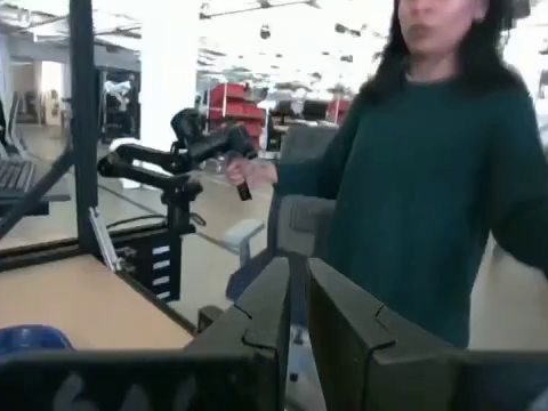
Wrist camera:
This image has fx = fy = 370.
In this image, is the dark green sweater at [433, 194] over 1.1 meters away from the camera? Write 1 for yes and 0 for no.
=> 0
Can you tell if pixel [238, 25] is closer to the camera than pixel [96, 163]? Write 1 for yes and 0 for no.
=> 0
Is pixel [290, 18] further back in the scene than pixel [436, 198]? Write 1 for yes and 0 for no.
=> 1
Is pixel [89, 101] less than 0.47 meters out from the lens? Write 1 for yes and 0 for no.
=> 0
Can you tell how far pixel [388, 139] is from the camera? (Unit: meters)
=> Roughly 0.691 meters.
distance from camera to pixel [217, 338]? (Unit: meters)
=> Roughly 0.062 meters.
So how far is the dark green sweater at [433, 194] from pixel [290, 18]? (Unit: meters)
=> Roughly 4.695 meters.
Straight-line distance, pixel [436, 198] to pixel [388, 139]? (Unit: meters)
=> Roughly 0.137 meters.
